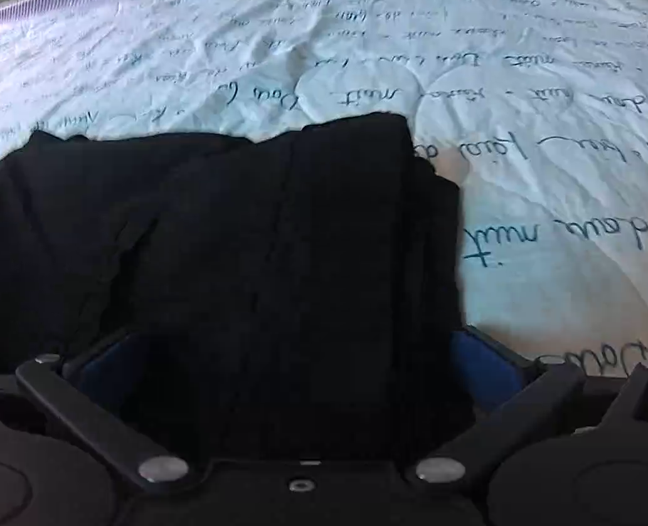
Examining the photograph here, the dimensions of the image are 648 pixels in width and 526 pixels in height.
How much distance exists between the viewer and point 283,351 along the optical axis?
0.138 metres

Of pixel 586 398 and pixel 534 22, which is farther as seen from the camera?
pixel 534 22

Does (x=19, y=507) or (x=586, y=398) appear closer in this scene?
(x=19, y=507)

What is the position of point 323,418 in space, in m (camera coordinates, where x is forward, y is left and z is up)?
(0.125, 0.000, -0.043)

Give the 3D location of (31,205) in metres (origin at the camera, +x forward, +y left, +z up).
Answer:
(0.217, 0.159, 0.029)

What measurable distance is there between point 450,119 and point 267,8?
336 mm

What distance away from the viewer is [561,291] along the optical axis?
0.161m

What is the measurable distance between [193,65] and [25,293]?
0.265 metres

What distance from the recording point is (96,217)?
20.7cm

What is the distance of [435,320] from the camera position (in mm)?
151

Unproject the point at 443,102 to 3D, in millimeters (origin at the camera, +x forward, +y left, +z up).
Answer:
(273, -76, 100)

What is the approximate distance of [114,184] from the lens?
22.0 centimetres

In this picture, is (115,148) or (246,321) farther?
(115,148)

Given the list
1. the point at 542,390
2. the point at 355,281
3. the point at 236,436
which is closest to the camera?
the point at 542,390

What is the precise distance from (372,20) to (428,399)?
15.49 inches

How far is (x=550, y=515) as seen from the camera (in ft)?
0.155

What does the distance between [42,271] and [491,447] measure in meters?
0.201

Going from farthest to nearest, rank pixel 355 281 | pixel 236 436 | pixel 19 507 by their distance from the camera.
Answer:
pixel 355 281
pixel 236 436
pixel 19 507

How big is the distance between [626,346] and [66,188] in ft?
0.882

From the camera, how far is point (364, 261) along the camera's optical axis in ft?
0.508

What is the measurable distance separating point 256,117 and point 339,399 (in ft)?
0.681

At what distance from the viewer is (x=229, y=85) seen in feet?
1.057

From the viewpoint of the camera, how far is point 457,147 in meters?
0.236
